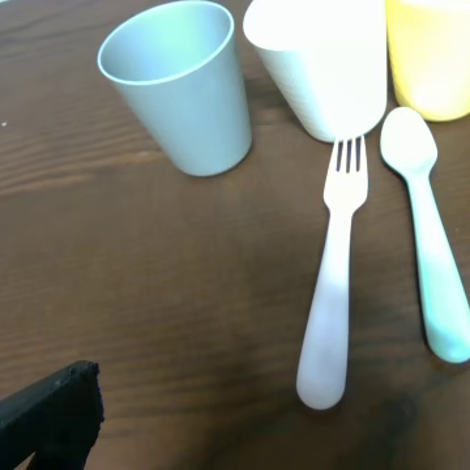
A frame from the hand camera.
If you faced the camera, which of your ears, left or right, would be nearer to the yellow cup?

left

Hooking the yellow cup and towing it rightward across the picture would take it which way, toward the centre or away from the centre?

away from the centre

